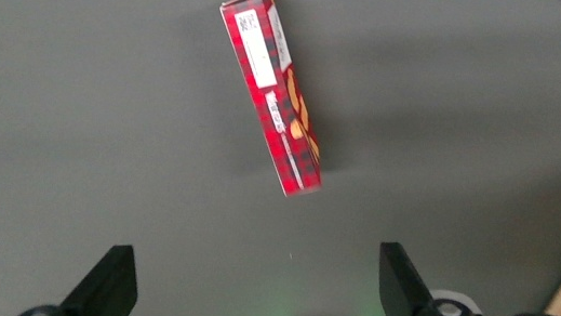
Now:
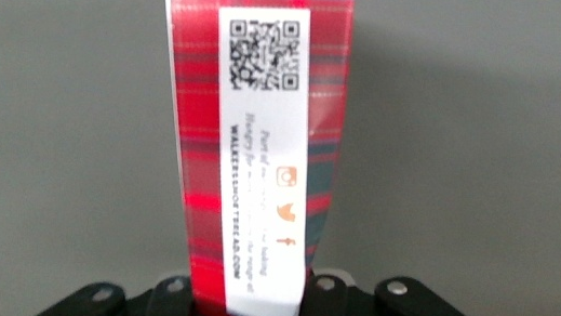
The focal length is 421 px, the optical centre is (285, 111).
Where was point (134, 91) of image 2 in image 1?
[215, 90]
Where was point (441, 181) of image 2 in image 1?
[406, 109]
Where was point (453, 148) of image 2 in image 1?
[408, 87]
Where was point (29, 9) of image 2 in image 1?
[150, 56]
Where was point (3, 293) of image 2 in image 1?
[155, 232]
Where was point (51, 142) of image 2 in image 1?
[172, 130]
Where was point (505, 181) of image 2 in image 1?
[446, 101]
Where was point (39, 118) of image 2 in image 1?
[163, 117]
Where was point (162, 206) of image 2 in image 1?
[242, 157]
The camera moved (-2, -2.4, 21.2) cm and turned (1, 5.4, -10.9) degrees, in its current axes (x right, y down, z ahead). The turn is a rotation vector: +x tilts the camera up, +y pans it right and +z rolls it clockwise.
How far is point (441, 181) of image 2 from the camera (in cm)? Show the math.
In image 1: (406, 109)
Lens distortion: small
Without the rotation = (406, 109) rotated by (-1, -5.4, 10.9) degrees = (362, 135)
Parallax in x = 362 - 441 = -79 px
Pixels from centre = 362 - 285 = 77 px
Depth = (focal length * move right - pixels from centre * move ahead) / parallax = (421 * (-2) - 77 * 21.2) / (-79) = (-842 - 1632.4) / (-79) = -2474.4 / (-79) = 31.3 cm
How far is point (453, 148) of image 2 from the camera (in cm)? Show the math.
In image 1: (408, 87)
Lens distortion: small
Without the rotation = (408, 87) rotated by (-1, -5.4, 10.9) degrees = (368, 114)
Parallax in x = 368 - 453 = -85 px
Pixels from centre = 368 - 285 = 83 px
Depth = (focal length * move right - pixels from centre * move ahead) / parallax = (421 * (-2) - 83 * 21.2) / (-85) = (-842 - 1759.6) / (-85) = -2601.6 / (-85) = 30.6 cm
